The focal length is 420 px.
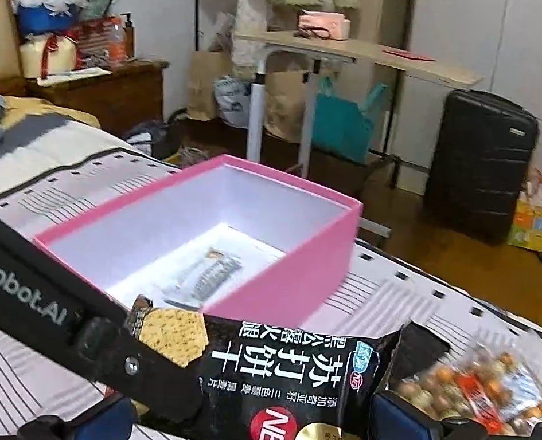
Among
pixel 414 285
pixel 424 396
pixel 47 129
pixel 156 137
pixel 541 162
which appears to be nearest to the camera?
pixel 424 396

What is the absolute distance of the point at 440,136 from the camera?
1.486 m

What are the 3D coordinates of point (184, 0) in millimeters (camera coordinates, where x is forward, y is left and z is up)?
(1819, 385, 1062)

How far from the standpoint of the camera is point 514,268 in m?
1.423

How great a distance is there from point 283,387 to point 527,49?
171.3 centimetres

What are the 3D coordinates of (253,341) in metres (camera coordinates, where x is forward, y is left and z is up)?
(0.161, 0.007, -0.047)

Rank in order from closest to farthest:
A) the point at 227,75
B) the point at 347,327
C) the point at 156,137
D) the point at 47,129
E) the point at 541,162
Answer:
the point at 347,327 < the point at 47,129 < the point at 156,137 < the point at 541,162 < the point at 227,75

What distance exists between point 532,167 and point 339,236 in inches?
58.46

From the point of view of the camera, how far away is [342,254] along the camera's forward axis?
467 millimetres

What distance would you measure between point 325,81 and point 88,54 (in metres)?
0.934

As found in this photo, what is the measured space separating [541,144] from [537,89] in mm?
225

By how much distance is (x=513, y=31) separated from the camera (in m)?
1.338

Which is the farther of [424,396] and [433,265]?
[433,265]

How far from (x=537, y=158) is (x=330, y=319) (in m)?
1.505

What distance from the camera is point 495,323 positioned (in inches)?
18.61

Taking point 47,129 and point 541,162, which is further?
point 541,162

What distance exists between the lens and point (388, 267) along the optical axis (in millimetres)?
560

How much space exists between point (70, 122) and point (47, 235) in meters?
0.722

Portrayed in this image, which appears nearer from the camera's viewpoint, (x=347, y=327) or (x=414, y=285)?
(x=347, y=327)

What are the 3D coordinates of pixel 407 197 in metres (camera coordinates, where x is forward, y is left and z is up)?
(1.796, -0.586, 0.113)

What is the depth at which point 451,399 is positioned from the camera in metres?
0.298

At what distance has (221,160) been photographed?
22.22 inches

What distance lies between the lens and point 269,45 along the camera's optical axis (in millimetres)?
1051
